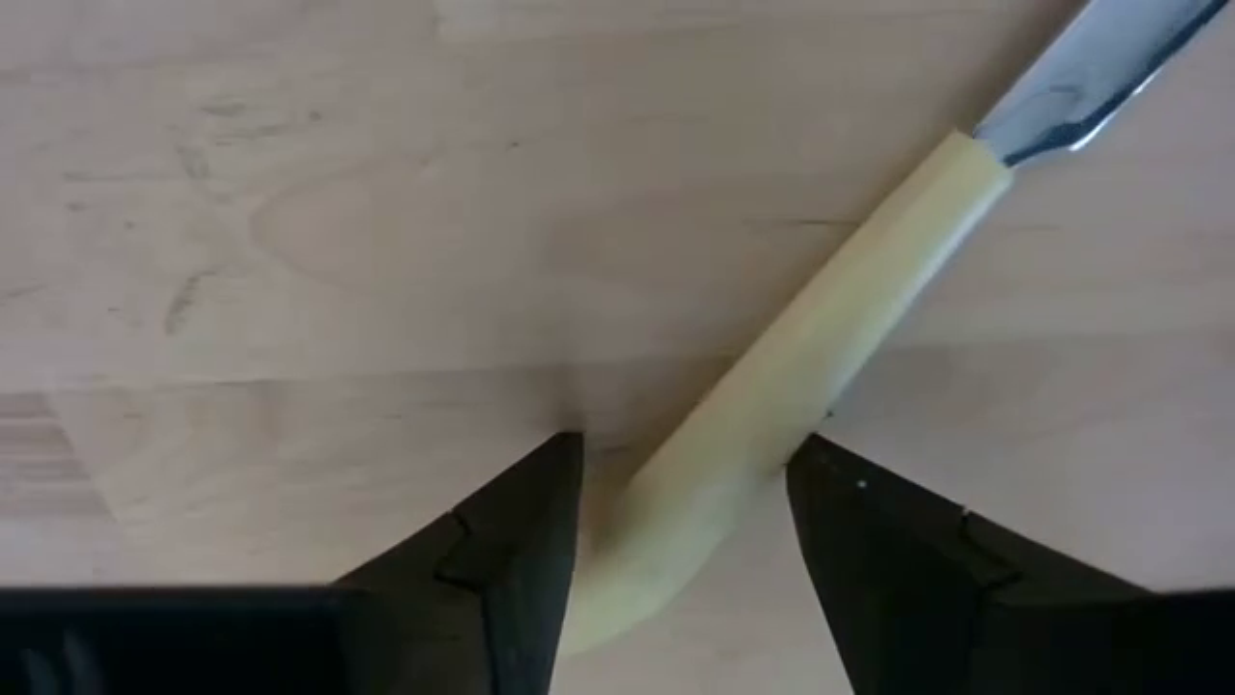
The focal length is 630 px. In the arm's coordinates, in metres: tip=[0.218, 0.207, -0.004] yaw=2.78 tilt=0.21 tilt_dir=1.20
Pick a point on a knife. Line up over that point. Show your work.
Knife: at (680, 504)
Where the gripper would land: (680, 460)
Error right in the picture ≈ -0.001 m
Error up in the picture ≈ -0.004 m
Picture right, in the arm's axes = (cos(yaw), sin(yaw)) = (cos(2.78), sin(2.78)) = (-0.935, 0.354)
Picture up, in the arm's axes = (-sin(yaw), cos(yaw)) = (-0.354, -0.935)
Move = error right * picture right + error up * picture up = -0.001 * (-0.935, 0.354) + (-0.004) * (-0.354, -0.935) = (0.002, 0.003) m
New position = tip + move = (0.218, 0.207) + (0.002, 0.003) = (0.220, 0.210) m
Length of the move = sqrt(0.002^2 + 0.003^2) = 0.004 m
Lined up to begin with (within 0.02 m)? 0.004 < 0.02, so yes
